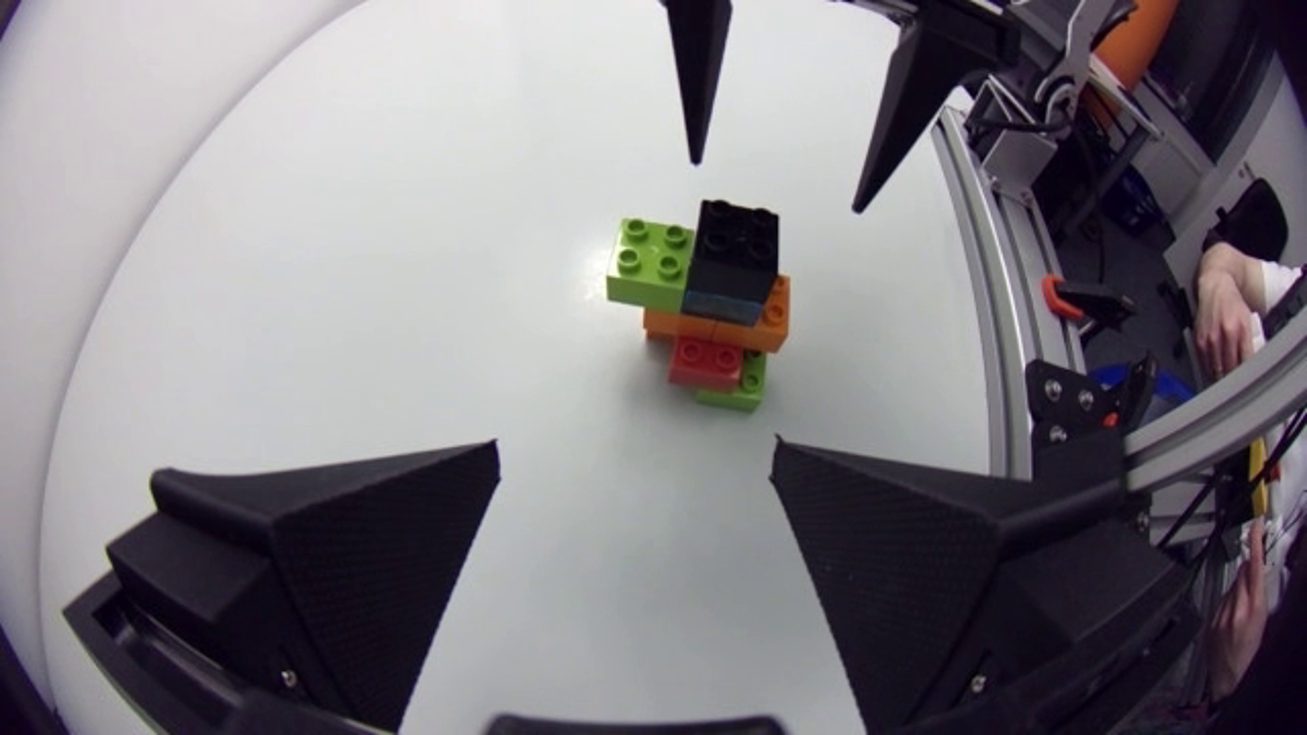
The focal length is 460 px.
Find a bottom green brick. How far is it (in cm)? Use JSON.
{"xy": [742, 399], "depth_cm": 21.8}
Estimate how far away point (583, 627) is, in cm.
18.2
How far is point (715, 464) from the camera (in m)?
0.22
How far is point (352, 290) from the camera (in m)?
0.27
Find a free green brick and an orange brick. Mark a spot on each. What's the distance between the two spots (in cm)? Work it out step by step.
Free green brick: at (656, 246), depth ≈ 18.5 cm
Orange brick: at (760, 337), depth ≈ 19.4 cm
Offset in the image plane ≈ 5.9 cm
Depth offset = 19.4 - 18.5 = 0.9 cm
Distance = sqrt(offset in the image plane^2 + depth offset^2) = sqrt(5.9^2 + 0.9^2) = 6.0 cm
